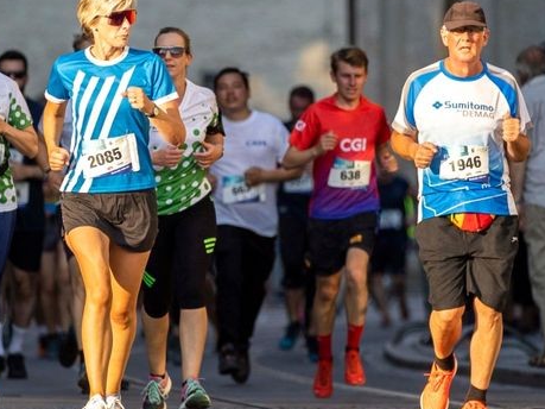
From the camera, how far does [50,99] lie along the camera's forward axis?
11224 millimetres

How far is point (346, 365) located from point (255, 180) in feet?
4.31

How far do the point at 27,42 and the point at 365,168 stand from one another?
91.7ft

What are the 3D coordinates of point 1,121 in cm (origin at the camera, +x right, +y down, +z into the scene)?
(-127, -39, 1242)

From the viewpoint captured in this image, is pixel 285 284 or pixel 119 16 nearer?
pixel 119 16

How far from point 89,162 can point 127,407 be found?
7.56 feet

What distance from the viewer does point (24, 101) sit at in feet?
44.3

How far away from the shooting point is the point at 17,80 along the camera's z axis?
17.4 metres

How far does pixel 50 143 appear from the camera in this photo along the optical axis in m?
11.2

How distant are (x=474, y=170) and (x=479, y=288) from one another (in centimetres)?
53

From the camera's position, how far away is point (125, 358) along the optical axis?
11.4 m

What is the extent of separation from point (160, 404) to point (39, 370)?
5173 millimetres

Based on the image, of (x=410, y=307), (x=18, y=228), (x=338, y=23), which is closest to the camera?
(x=18, y=228)

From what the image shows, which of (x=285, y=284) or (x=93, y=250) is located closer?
(x=93, y=250)

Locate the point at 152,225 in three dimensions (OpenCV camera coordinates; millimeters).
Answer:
(-507, 88, 11251)

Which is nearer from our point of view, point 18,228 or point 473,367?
point 473,367

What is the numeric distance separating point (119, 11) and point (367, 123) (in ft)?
12.8

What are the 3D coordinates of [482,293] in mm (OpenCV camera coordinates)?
(921, 387, 11706)

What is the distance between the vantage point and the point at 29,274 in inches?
694

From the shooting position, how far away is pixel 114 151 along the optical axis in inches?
439

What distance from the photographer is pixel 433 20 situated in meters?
46.6

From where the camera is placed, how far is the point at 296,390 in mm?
14995

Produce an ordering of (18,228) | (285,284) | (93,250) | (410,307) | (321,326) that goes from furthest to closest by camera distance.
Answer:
(410,307) > (285,284) > (18,228) > (321,326) > (93,250)
